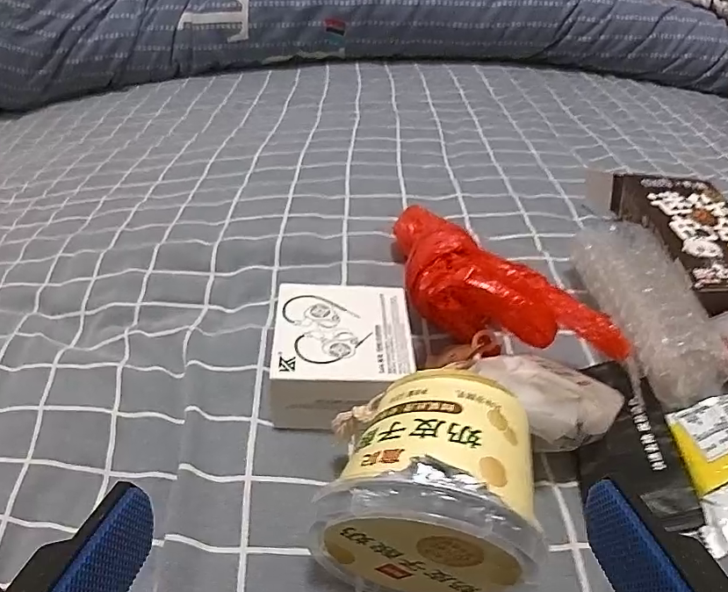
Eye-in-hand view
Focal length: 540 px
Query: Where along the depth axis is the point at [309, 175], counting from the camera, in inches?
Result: 20.3in.
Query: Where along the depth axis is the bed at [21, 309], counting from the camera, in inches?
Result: 14.2in.
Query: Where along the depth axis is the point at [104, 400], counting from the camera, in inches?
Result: 11.1in.
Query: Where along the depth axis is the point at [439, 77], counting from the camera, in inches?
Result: 31.8in.
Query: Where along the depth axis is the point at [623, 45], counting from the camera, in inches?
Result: 31.8in.
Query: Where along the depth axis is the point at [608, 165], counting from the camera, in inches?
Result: 21.3in.
